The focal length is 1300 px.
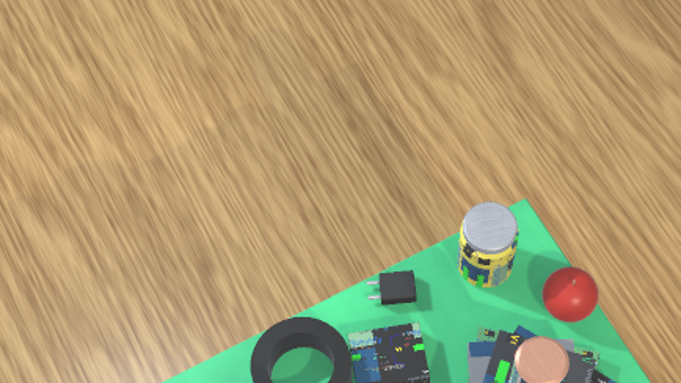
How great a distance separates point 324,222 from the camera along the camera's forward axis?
2.316m

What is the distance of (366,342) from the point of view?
150.1cm

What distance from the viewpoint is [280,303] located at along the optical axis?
2247 millimetres

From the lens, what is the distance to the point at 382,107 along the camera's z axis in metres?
2.420

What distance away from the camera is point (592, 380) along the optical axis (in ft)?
4.801

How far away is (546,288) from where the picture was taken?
150.4 centimetres

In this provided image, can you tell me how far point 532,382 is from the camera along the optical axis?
1260mm

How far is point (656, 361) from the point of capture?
2.172 m

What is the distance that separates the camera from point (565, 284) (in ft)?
4.887
